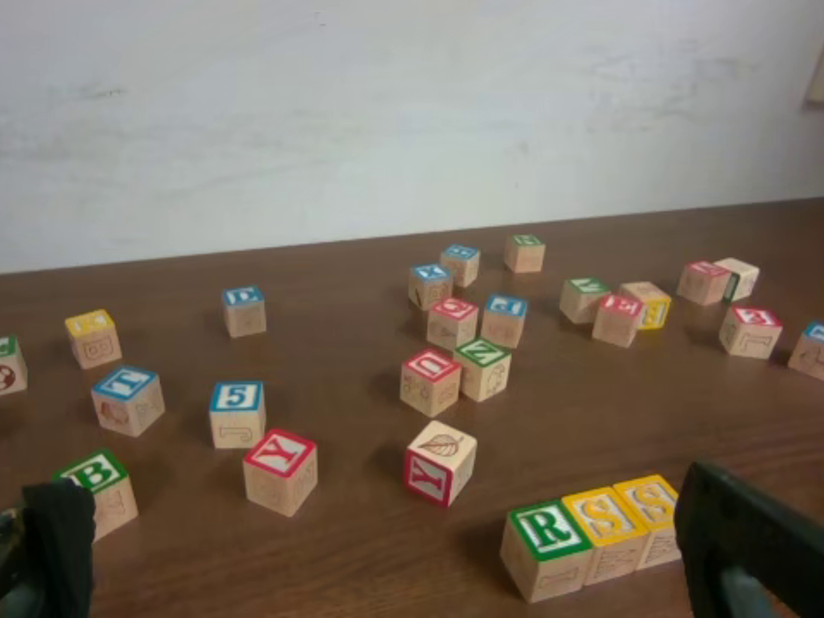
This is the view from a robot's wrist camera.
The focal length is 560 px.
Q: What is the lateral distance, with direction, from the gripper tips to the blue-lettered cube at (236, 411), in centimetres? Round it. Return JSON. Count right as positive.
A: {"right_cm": -8}
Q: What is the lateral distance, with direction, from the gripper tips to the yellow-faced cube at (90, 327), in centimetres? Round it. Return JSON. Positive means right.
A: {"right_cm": -21}
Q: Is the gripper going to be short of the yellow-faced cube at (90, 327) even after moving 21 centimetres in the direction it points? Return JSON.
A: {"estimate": true}
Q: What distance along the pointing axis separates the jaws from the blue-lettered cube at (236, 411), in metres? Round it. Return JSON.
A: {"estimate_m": 0.21}
